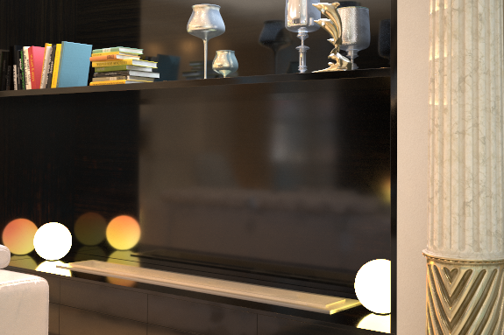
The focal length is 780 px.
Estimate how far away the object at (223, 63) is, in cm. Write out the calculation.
Edges: (225, 49), (225, 77)
Real size ≈ 13.0 cm
Size in the image = 77 - 49 = 28 px
Depth = focal length × real size / size in the image = 780 × 13.0 / 28 = 362.1 cm
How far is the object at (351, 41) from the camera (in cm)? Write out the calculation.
Edges: (352, 6), (357, 69)
Real size ≈ 27.3 cm
Size in the image = √((357 - 352)² + (69 - 6)²) = 63 px
Depth = focal length × real size / size in the image = 780 × 27.3 / 63 = 338.0 cm
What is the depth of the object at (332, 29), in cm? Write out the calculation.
Edges: (331, 2), (335, 70)
Real size ≈ 27.4 cm
Size in the image = √((335 - 331)² + (70 - 2)²) = 68 px
Depth = focal length × real size / size in the image = 780 × 27.4 / 68 = 314.3 cm
